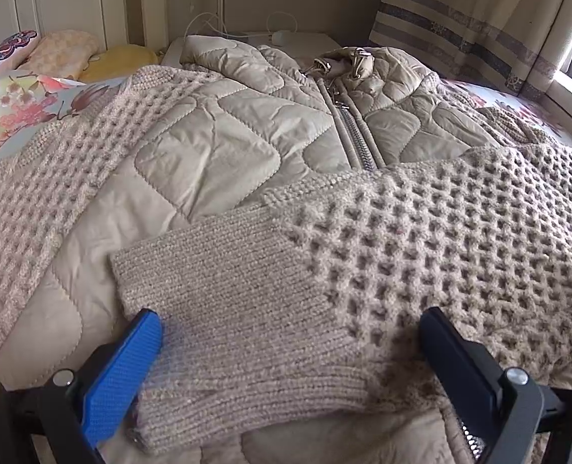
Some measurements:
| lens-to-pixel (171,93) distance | 0.197m |
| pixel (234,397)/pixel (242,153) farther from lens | pixel (242,153) |
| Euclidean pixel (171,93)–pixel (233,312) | 0.168m |
